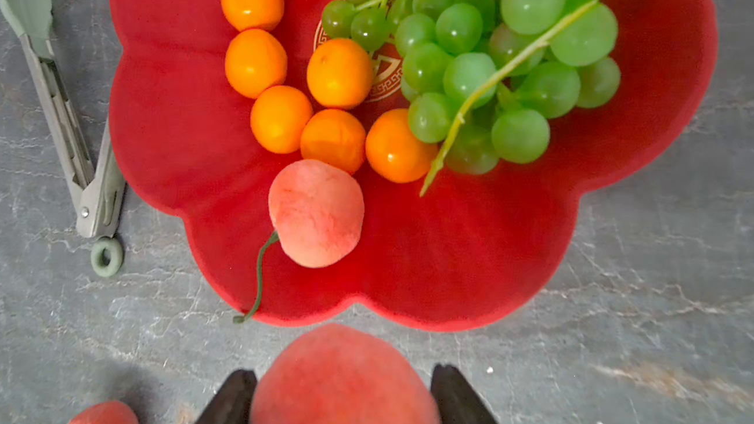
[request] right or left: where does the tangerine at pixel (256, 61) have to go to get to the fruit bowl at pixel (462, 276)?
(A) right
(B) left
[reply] (A)
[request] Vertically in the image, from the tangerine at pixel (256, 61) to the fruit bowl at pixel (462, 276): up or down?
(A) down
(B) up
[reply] (A)
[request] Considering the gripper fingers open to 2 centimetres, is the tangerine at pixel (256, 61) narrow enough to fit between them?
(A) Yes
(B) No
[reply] (B)
